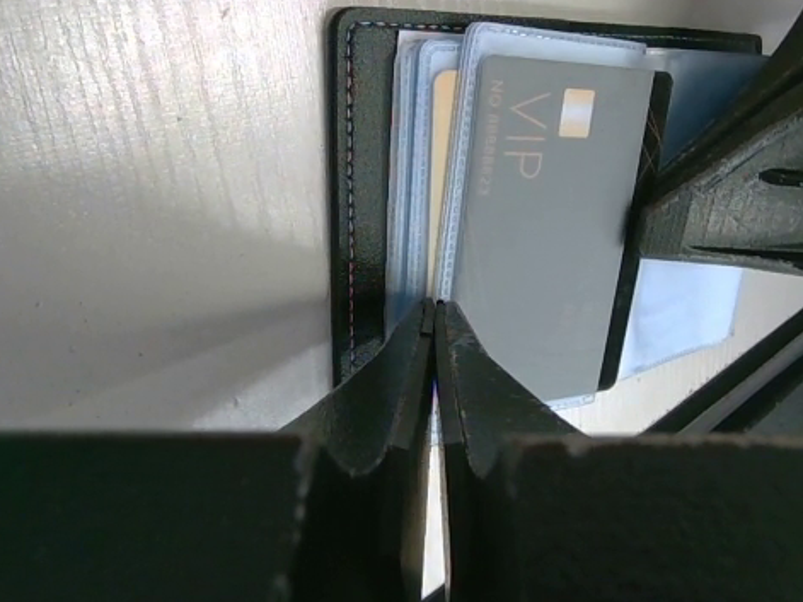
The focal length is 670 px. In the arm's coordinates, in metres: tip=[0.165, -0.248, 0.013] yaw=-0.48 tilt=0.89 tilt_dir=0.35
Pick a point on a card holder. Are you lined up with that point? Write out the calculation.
Card holder: pixel (360, 31)
Going straight down, the gripper lands at: (411, 305)
Error right in the picture ≈ -0.013 m
Error up in the picture ≈ 0.060 m
Picture right, in the arm's axes = (cos(yaw), sin(yaw)) = (cos(-0.48), sin(-0.48)) = (0.887, -0.462)
Picture up, in the arm's axes = (-sin(yaw), cos(yaw)) = (0.462, 0.887)
Move = error right · picture right + error up · picture up = -0.013 · (0.887, -0.462) + 0.060 · (0.462, 0.887) = (0.016, 0.059) m
Goal = tip + move = (0.165, -0.248) + (0.016, 0.059) = (0.181, -0.189) m
Distance to move = √(0.016² + 0.059²) = 0.061 m
Lined up (within 0.02 m)? 0.061 ≥ 0.02, so no
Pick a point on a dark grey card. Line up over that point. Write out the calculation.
Dark grey card: pixel (558, 125)
Going straight down, the gripper lands at: (411, 305)
Error right in the picture ≈ 0.031 m
Error up in the picture ≈ 0.040 m
Picture right, in the arm's axes = (cos(yaw), sin(yaw)) = (cos(-0.48), sin(-0.48)) = (0.887, -0.462)
Picture up, in the arm's axes = (-sin(yaw), cos(yaw)) = (0.462, 0.887)
Move = error right · picture right + error up · picture up = 0.031 · (0.887, -0.462) + 0.040 · (0.462, 0.887) = (0.046, 0.021) m
Goal = tip + move = (0.165, -0.248) + (0.046, 0.021) = (0.211, -0.227) m
Distance to move = √(0.046² + 0.021²) = 0.051 m
Lined up before moving (within 0.02 m)? 0.051 ≥ 0.02, so no
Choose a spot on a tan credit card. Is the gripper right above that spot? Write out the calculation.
Tan credit card: pixel (444, 91)
Going straight down, the gripper lands at: (411, 305)
Error right in the picture ≈ 0.003 m
Error up in the picture ≈ 0.049 m
Picture right, in the arm's axes = (cos(yaw), sin(yaw)) = (cos(-0.48), sin(-0.48)) = (0.887, -0.462)
Picture up, in the arm's axes = (-sin(yaw), cos(yaw)) = (0.462, 0.887)
Move = error right · picture right + error up · picture up = 0.003 · (0.887, -0.462) + 0.049 · (0.462, 0.887) = (0.025, 0.042) m
Goal = tip + move = (0.165, -0.248) + (0.025, 0.042) = (0.190, -0.206) m
Distance to move = √(0.025² + 0.042²) = 0.049 m
Lined up (within 0.02 m)? 0.049 ≥ 0.02, so no
